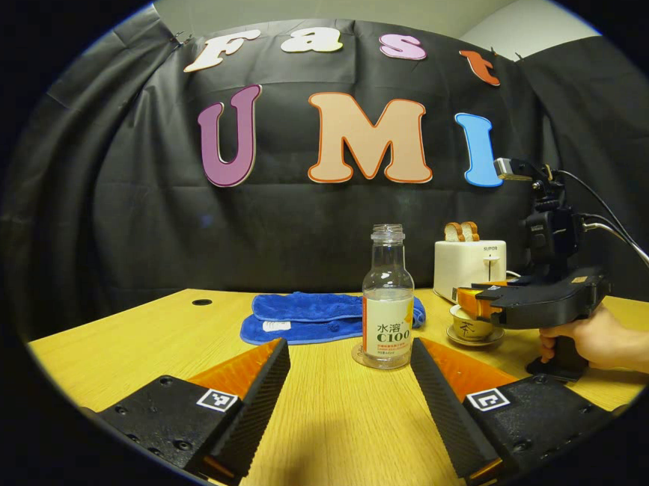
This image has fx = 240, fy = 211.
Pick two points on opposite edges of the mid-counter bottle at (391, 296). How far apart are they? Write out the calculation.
Real span ~ 6.5 cm
Edge pixels: (363, 293), (415, 300)
Span in pixels = sqrt((415 - 363)**2 + (300 - 293)**2) = 52 px
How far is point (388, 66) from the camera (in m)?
0.626
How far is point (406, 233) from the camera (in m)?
0.678
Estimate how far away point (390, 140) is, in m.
0.633
